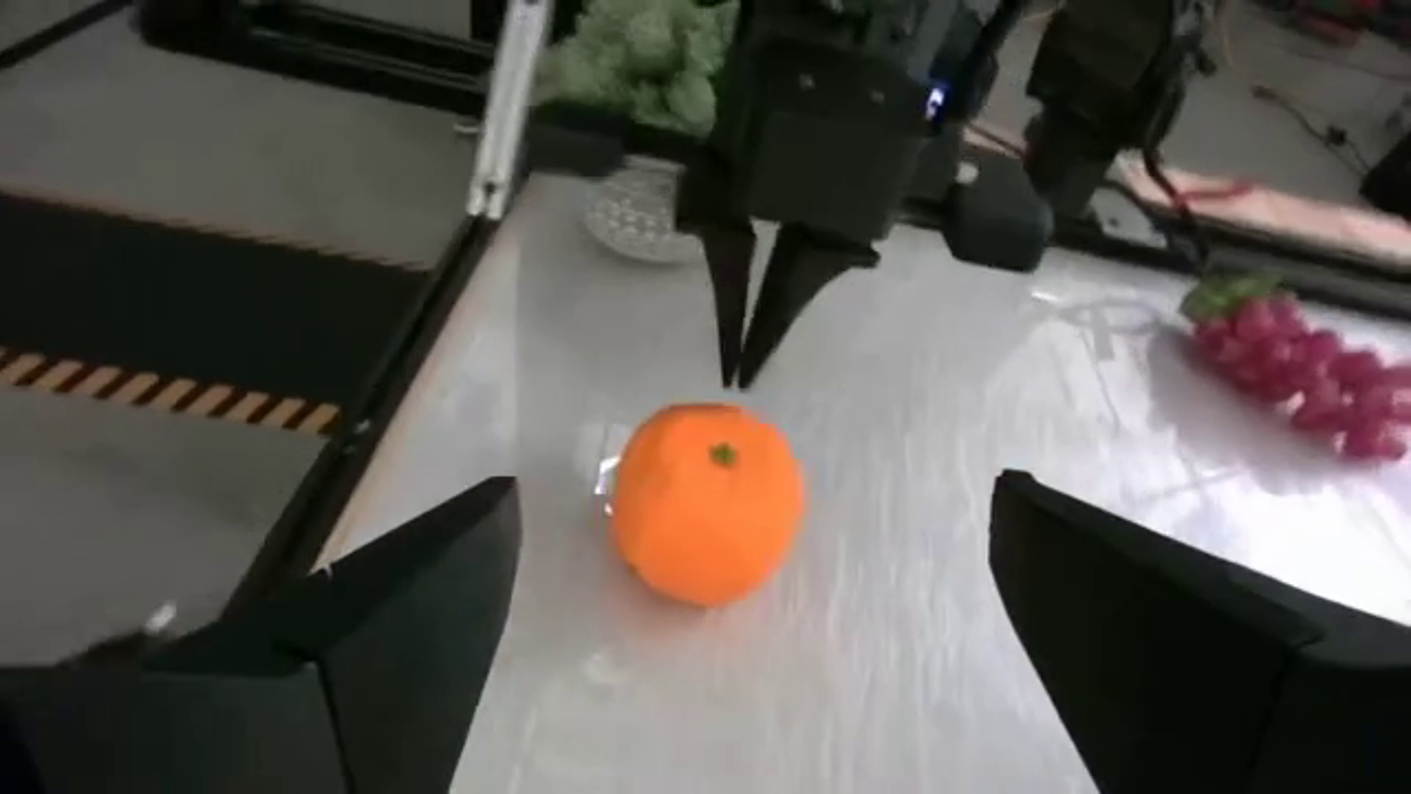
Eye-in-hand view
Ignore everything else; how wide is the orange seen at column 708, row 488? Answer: Close to 0.069 meters.
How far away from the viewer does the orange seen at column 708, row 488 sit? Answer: It's about 0.246 meters away.
